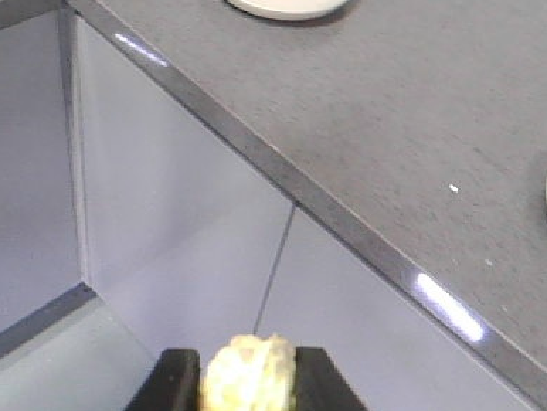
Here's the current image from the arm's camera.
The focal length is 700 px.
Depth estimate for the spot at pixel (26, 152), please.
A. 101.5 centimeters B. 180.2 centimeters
A

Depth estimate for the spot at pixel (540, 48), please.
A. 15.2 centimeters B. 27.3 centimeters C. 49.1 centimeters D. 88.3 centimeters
D

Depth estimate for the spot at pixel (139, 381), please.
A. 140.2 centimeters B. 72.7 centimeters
A

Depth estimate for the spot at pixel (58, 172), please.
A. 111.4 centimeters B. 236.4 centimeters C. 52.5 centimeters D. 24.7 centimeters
A

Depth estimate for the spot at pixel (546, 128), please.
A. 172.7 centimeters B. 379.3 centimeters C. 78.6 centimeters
C

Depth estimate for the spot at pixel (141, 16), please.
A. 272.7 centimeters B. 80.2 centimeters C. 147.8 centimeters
B

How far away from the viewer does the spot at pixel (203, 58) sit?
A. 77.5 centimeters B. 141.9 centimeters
A

